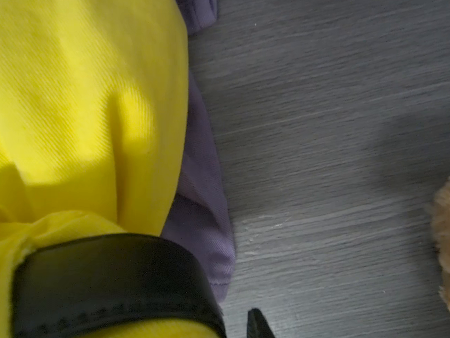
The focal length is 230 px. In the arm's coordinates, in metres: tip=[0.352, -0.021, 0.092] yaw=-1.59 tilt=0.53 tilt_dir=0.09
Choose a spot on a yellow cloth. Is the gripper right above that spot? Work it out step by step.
Yellow cloth: at (46, 102)
Spot straight below the gripper: (225, 319)
Offset right in the picture: about -0.071 m
Offset up in the picture: about 0.082 m
Picture right, in the arm's axes = (cos(yaw), sin(yaw)) = (cos(-1.59), sin(-1.59)) = (-0.019, -1.000)
Picture up, in the arm's axes = (-sin(yaw), cos(yaw)) = (1.000, -0.019)
Move = offset right * picture right + offset up * picture up = -0.071 * (-0.019, -1.000) + 0.082 * (1.000, -0.019) = (0.083, 0.069) m
Target = tip + move = (0.352, -0.021) + (0.083, 0.069) = (0.435, 0.048) m
Distance to move = sqrt(0.083^2 + 0.069^2) = 0.108 m
Lined up (within 0.02 m)? 0.108 >= 0.02, so no
